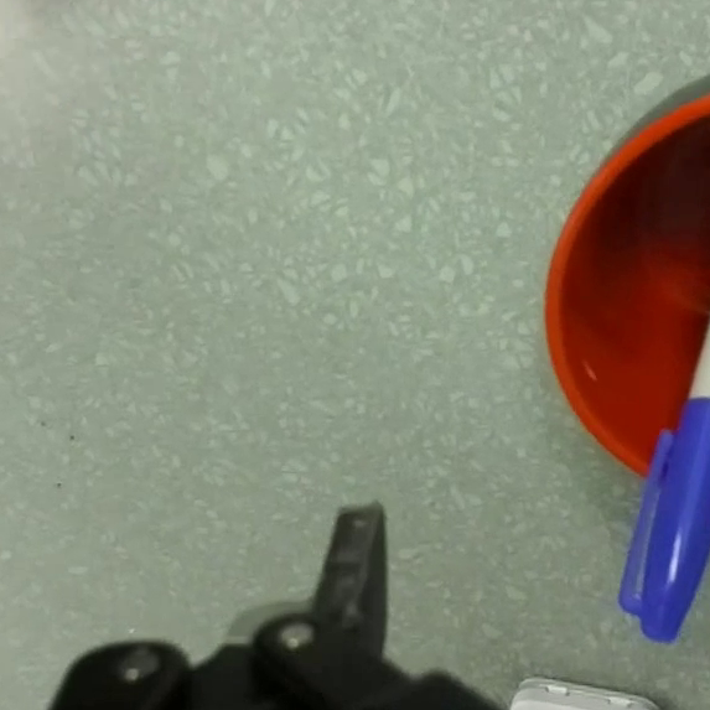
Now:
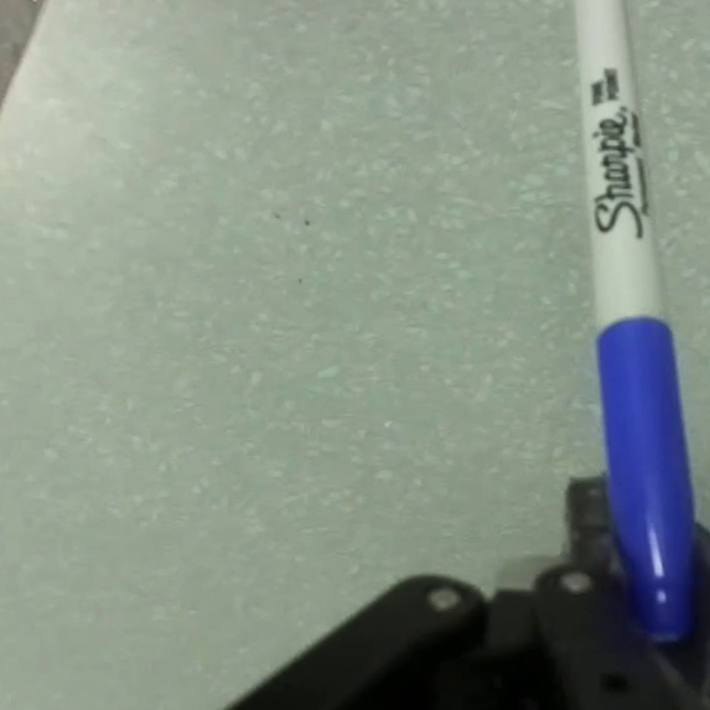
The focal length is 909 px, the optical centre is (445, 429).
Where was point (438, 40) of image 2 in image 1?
[218, 321]
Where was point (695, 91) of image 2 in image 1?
[456, 437]
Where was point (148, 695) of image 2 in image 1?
out of view
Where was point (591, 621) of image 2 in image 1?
on the gripper
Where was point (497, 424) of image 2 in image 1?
hidden
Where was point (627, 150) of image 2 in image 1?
moved
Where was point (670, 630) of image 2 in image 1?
on the gripper
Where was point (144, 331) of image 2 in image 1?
out of view
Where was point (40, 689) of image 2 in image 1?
out of view
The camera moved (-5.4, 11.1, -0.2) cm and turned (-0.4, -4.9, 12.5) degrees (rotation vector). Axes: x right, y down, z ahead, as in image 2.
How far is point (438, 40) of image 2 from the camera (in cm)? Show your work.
Match in image 1: (218, 321)
Lens distortion: small
Corrected for the turn = (218, 321) rotated by (0.4, 4.9, -12.5) degrees = (280, 359)
Disparity in y = 359 - 40 = 319 px
Pixels from centre = 359 - 429 = -70 px
Depth = (focal length * move down - pixels from centre * move ahead) / disparity = (909 * 11.1 - (-70) * (-0.2)) / 319 = (10089.9 - 14) / 319 = 10075.9 / 319 = 31.6 cm
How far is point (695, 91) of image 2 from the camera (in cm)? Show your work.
Match in image 1: (456, 437)
Lens distortion: small
Corrected for the turn = (456, 437) rotated by (0.4, 4.9, -12.5) degrees = (534, 420)
Disparity in y = 420 - 91 = 329 px
Pixels from centre = 420 - 429 = -9 px
Depth = (focal length * move down - pixels from centre * move ahead) / disparity = (909 * 11.1 - (-9) * (-0.2)) / 329 = (10089.9 - 1.8) / 329 = 10088.1 / 329 = 30.7 cm
